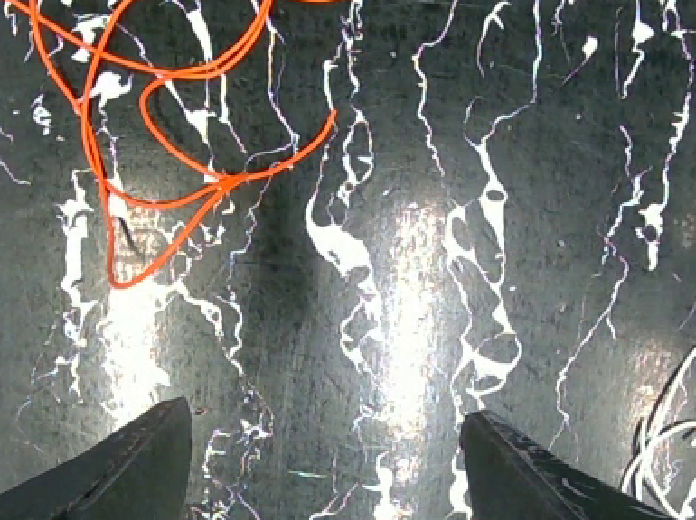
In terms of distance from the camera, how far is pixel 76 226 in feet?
0.869

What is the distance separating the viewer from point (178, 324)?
0.273 metres

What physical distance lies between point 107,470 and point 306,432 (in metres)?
0.190

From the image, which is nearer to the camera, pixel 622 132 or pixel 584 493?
pixel 584 493

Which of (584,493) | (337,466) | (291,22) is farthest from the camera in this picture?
(337,466)

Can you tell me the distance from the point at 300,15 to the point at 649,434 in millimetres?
222

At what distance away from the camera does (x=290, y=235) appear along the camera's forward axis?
10.76 inches

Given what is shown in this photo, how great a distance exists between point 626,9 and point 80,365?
250 millimetres

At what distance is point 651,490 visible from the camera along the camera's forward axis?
0.989 feet

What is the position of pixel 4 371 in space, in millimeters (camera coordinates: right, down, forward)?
(-133, 43, 268)

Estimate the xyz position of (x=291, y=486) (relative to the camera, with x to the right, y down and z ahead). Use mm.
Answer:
(-23, 94, 285)

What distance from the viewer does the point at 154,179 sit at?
0.266m

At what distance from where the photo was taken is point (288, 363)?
27.9 centimetres

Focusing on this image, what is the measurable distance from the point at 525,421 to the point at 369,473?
69 millimetres

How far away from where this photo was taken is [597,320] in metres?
0.290

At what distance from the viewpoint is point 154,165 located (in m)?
0.266

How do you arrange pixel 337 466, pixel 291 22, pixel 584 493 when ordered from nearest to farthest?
1. pixel 584 493
2. pixel 291 22
3. pixel 337 466

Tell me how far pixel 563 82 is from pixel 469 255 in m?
0.075

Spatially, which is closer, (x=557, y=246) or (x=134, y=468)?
(x=134, y=468)

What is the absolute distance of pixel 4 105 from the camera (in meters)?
0.258

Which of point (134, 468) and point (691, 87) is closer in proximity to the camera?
point (134, 468)

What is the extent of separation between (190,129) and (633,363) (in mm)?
202

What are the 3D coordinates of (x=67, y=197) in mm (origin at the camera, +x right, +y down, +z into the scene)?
(-104, -23, 263)
